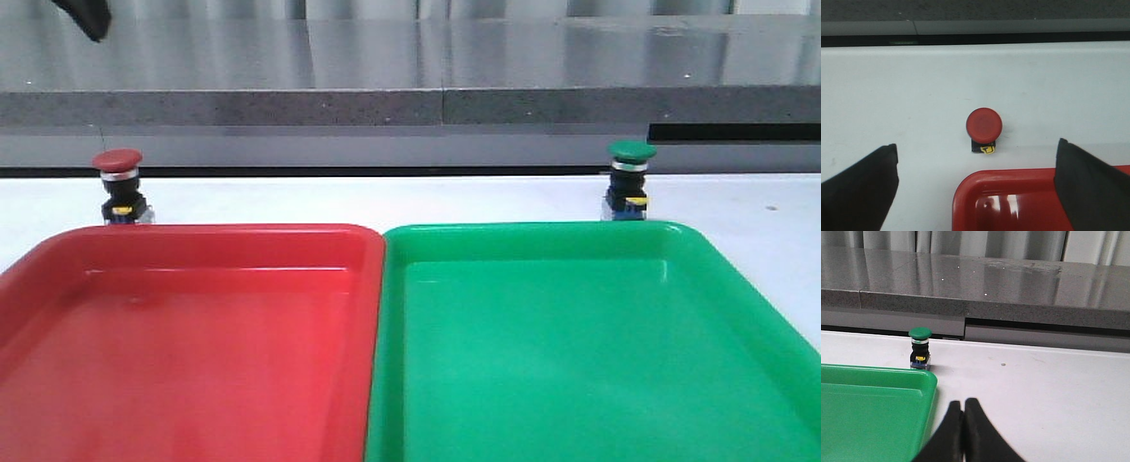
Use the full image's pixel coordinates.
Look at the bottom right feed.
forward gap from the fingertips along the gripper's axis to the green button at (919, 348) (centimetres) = 33
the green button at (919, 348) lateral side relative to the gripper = left
